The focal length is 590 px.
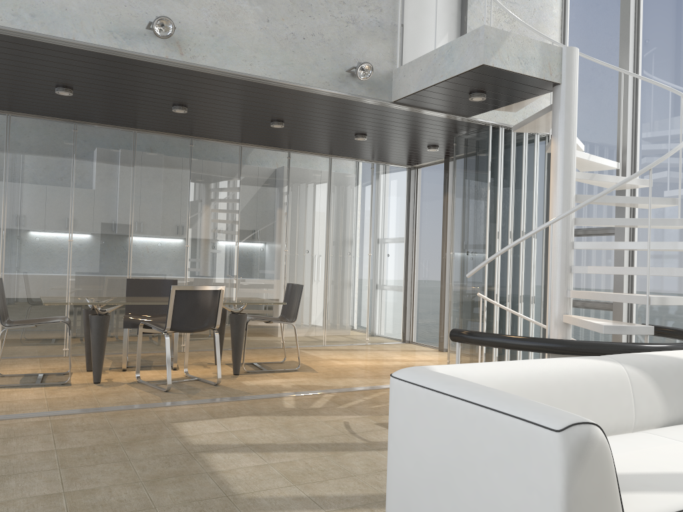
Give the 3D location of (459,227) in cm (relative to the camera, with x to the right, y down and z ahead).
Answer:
(133, -32, 665)

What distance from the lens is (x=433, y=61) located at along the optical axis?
5.03 metres

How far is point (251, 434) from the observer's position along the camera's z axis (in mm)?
3916

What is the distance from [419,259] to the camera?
8.94 meters

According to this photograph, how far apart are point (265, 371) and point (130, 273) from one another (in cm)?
220

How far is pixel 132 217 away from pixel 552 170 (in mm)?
4811

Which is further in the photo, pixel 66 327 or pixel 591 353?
pixel 66 327

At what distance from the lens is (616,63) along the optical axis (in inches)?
239

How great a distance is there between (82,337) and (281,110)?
3485mm

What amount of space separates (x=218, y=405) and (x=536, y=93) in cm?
376

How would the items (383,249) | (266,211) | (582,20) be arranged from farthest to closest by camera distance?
(383,249) > (266,211) > (582,20)

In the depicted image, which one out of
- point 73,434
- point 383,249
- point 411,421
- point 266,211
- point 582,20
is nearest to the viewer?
point 411,421

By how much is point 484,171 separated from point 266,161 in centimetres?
302

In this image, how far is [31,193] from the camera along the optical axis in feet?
21.6

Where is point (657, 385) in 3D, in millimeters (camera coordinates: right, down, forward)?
(1602, 658, 3001)

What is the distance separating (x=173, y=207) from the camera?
7.31m

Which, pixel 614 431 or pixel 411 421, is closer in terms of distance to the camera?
pixel 411 421

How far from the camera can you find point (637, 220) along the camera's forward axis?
15.6 feet

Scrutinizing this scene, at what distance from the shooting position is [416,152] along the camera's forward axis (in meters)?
7.92

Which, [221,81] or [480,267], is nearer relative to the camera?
[480,267]

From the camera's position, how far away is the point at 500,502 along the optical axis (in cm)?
187

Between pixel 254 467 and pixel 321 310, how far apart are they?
5073 millimetres

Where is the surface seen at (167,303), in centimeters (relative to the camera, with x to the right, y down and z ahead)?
(-163, 44, 553)
